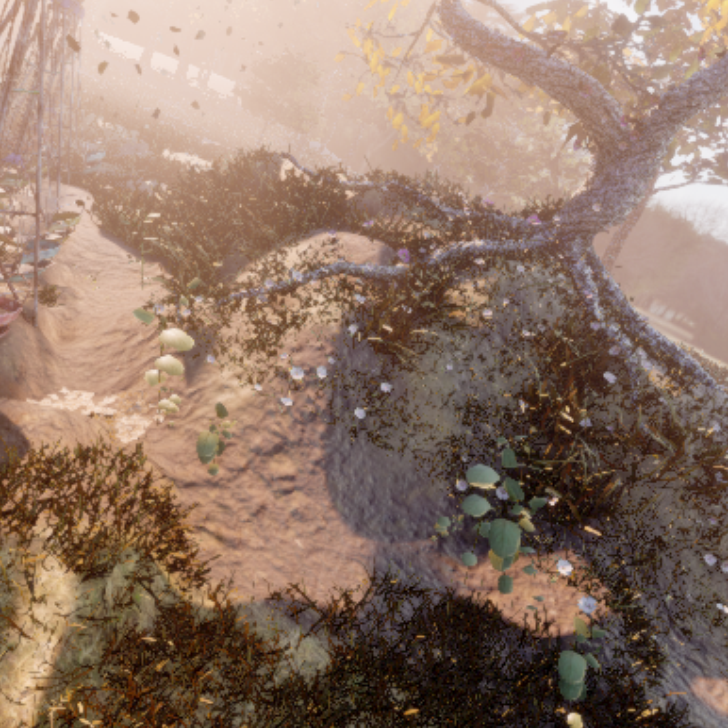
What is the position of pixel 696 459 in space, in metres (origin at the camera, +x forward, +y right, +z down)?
(12.71, 6.45, 1.74)

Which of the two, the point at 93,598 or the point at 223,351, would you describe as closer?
the point at 93,598

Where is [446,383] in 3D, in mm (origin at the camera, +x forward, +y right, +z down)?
(13385, 1726, 339)

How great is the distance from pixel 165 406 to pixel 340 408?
3.44m

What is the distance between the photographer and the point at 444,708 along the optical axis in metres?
8.17

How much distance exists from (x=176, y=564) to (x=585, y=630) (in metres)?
5.15

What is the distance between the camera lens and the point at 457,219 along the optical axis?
63.3 ft

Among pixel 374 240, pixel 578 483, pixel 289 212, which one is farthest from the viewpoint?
pixel 289 212

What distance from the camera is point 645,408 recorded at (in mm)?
13342

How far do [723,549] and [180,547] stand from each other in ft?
32.0

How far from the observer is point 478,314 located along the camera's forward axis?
1512cm

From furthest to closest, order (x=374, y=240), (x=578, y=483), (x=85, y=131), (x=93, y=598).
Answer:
(x=85, y=131)
(x=374, y=240)
(x=578, y=483)
(x=93, y=598)

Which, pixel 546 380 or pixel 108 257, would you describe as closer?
pixel 546 380

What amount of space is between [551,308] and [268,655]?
11.1 meters

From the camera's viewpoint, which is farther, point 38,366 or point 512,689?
point 38,366

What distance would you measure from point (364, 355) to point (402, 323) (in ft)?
4.46

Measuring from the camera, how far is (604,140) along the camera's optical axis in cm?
1804

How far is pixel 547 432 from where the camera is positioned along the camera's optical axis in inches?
521

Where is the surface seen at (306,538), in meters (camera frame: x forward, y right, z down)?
(10.24, -0.97, 2.75)

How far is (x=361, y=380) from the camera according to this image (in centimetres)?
1283

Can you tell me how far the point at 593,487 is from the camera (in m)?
12.3

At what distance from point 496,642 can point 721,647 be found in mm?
4469

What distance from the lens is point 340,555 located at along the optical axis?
10.3 metres
